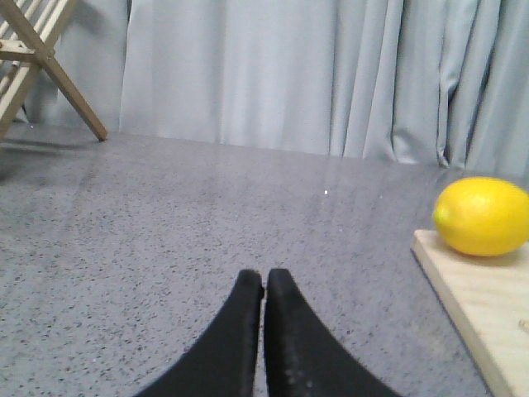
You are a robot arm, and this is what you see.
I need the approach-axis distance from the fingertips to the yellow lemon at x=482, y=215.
191 millimeters.
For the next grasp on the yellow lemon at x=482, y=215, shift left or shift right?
Right.
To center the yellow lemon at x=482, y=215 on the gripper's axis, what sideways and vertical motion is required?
Right by 172 millimeters / down by 65 millimeters.
